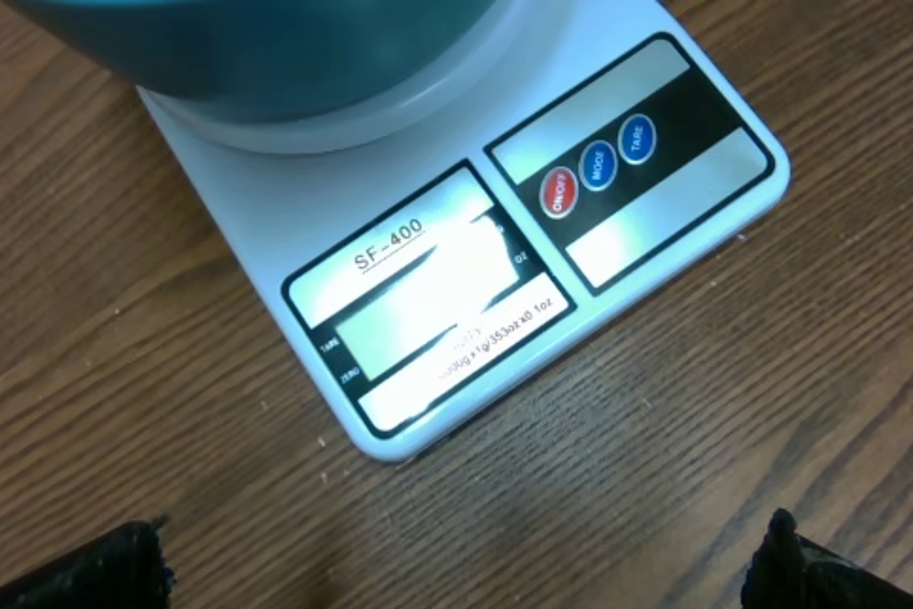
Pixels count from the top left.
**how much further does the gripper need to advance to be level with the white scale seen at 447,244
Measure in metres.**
0.103 metres from the fingertips.

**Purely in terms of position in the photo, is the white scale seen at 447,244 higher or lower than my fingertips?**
The white scale seen at 447,244 is higher in the photo.

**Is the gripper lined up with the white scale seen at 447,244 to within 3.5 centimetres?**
yes

